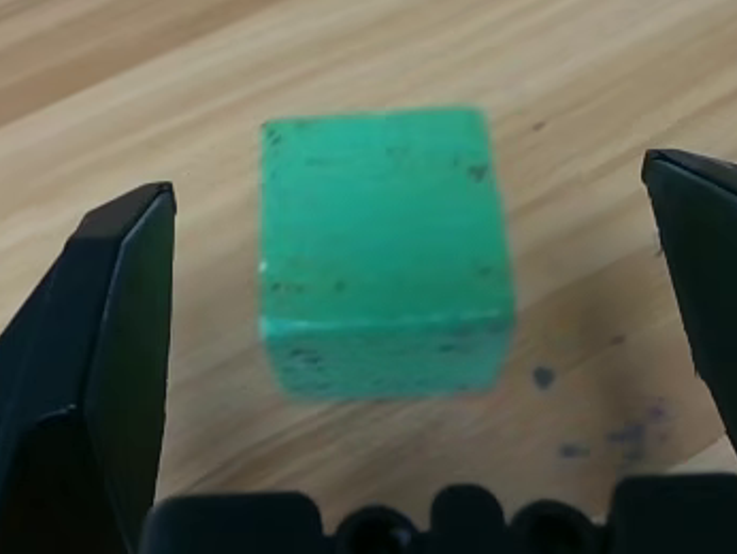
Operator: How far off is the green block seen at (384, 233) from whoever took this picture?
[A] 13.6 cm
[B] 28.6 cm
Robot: [A]
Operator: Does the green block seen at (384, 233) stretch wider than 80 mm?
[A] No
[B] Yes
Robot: [A]
